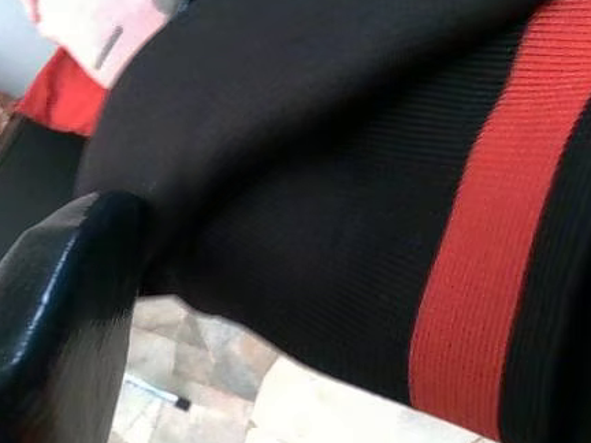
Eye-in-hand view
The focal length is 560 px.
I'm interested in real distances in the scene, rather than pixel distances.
Q: dist the point at (x=25, y=264) to the point at (x=267, y=40)? Tell me briefly.
A: About 5.2 centimetres, straight-line.
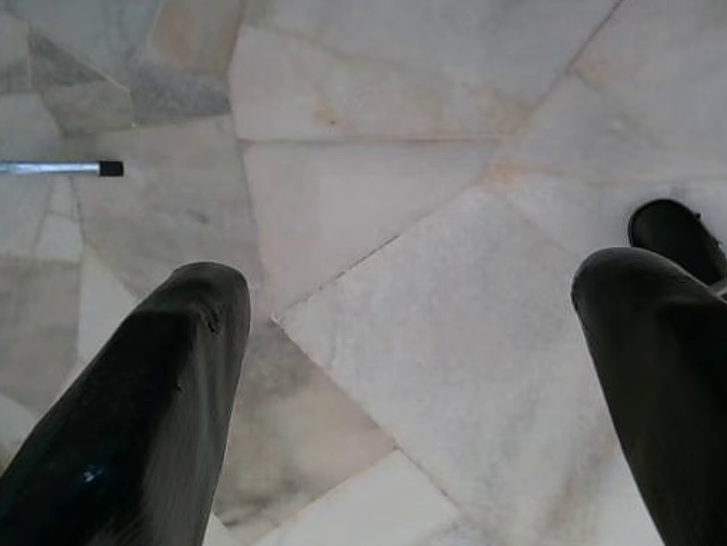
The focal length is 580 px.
Q: dist the point at (x=29, y=183) to the point at (x=562, y=95)? Tell me briefly.
A: About 79.9 centimetres, straight-line.
